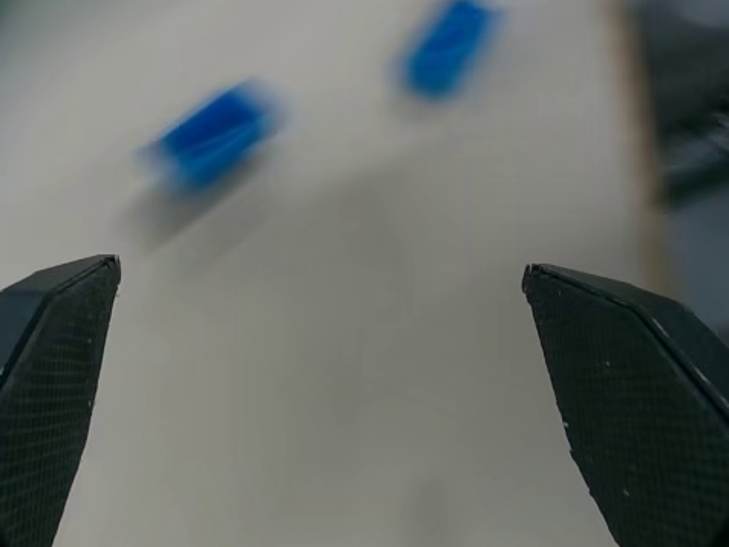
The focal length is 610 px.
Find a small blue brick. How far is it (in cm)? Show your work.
Position in the image: (441, 55)
Opposite edges: (426, 32), (474, 63)
Size in the image = √((474 - 426)² + (63 - 32)²) = 57 px
Actual size ≈ 1.7 cm
Distance = focal length · actual size / size in the image = 610 · 1.7 / 57 = 18.2 cm
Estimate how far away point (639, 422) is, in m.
0.07
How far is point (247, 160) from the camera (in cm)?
16.8
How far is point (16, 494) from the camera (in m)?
0.06
